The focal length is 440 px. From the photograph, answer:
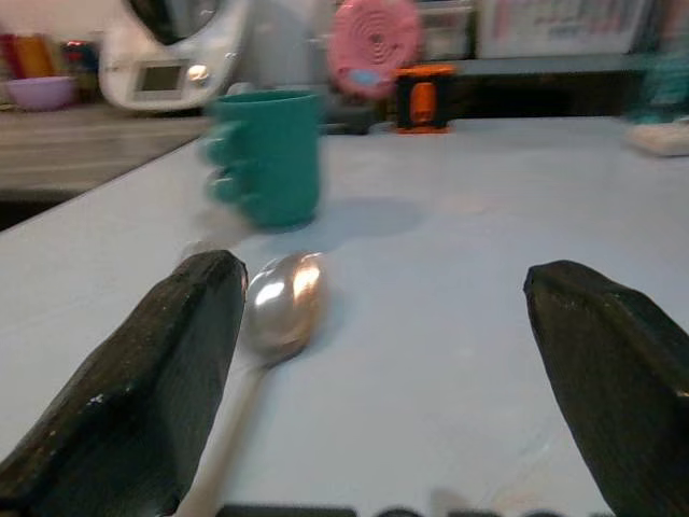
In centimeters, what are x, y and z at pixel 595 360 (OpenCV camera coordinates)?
(4.2, 1.8, 7.3)

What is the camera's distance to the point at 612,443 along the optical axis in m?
0.07

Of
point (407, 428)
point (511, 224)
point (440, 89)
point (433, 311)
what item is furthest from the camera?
point (440, 89)

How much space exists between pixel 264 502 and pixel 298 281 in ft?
0.32

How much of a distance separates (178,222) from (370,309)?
19.8 centimetres

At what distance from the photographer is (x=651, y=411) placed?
0.201 ft

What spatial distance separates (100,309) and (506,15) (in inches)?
24.39

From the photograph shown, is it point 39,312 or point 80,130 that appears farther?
point 80,130

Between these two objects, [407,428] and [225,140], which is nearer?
[407,428]

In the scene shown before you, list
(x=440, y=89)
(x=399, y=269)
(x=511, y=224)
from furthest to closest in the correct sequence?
1. (x=440, y=89)
2. (x=511, y=224)
3. (x=399, y=269)

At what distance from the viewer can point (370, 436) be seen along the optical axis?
0.16 m

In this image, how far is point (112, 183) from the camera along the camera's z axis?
0.47 meters

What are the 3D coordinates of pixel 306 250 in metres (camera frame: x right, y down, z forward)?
(-0.025, -0.002, 0.292)

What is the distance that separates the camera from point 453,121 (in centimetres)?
66.2

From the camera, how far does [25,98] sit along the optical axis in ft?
3.12

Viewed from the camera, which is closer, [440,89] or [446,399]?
[446,399]

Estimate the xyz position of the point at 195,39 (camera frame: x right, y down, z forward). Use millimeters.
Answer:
(-276, -396, 811)

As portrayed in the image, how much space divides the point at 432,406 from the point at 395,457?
1.07 inches

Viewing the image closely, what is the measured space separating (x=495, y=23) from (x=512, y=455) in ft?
2.03

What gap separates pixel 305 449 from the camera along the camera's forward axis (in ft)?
0.50

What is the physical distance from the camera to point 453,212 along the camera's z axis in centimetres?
33.9

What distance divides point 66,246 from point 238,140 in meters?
0.16

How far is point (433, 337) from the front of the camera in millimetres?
204
